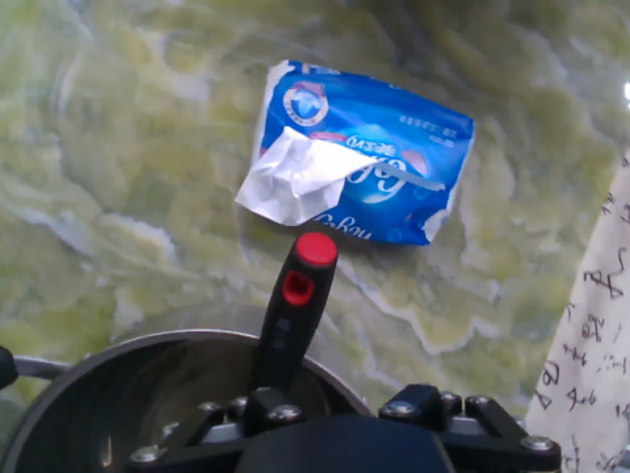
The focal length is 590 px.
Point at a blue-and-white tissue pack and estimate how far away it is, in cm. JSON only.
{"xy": [362, 146], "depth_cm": 40.2}
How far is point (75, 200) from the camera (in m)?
0.439
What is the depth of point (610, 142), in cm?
45.4
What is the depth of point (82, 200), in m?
0.440
